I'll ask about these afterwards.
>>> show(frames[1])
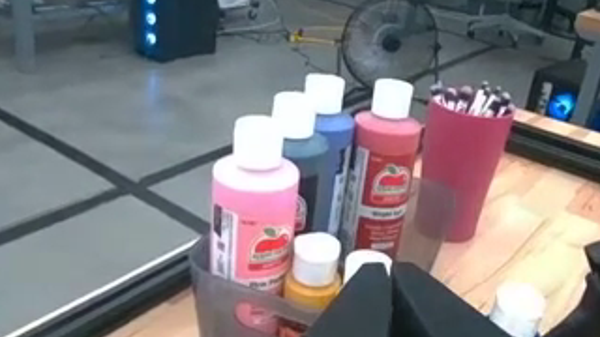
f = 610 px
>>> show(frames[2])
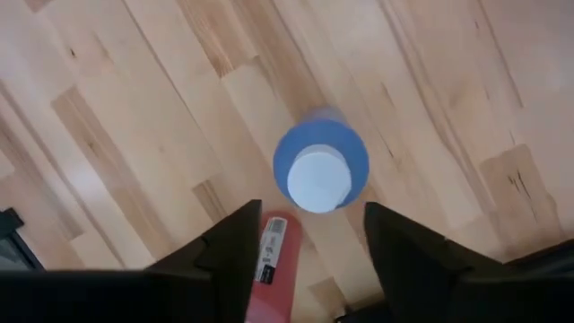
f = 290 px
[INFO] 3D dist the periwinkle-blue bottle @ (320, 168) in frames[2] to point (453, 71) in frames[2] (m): 0.20
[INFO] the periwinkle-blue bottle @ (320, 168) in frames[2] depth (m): 0.13
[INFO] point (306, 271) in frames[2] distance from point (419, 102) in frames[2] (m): 0.21
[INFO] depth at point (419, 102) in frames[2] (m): 0.27
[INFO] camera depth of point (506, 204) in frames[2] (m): 0.28
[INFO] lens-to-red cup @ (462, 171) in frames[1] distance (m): 0.52
